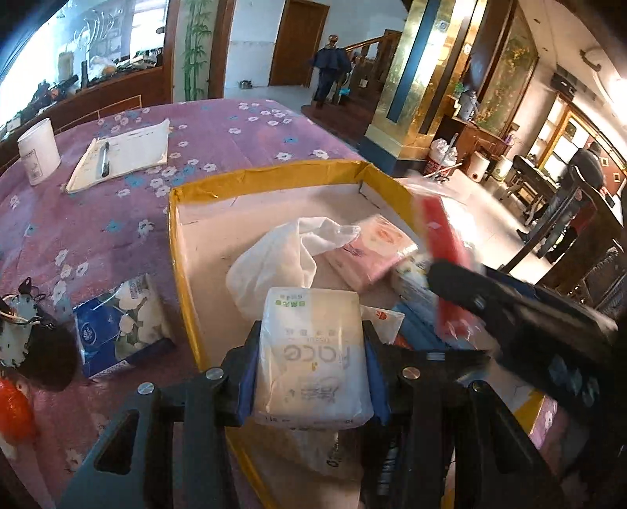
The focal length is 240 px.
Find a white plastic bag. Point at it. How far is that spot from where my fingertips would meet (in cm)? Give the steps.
Where the fingertips would meet: at (312, 327), depth ≈ 13.1 cm
White plastic bag: at (274, 259), depth ≈ 15.1 cm
Forward = object depth - fingertip depth = 15.1 - 13.1 = 2.0 cm
Right of the fingertips ≈ -2.4 cm
Down from the fingertips ≈ -3.8 cm
Total distance = √(forward² + right² + down²) = √(2.0² + (-2.4)² + (-3.8)²) = 4.9 cm
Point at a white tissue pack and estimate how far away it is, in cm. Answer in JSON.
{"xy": [312, 352], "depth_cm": 9.6}
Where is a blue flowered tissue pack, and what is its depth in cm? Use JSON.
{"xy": [121, 321], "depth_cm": 11.4}
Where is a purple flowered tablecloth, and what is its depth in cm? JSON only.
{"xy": [117, 227], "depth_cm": 18.5}
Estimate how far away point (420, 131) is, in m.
1.70
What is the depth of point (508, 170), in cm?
287.7
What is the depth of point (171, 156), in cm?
28.2
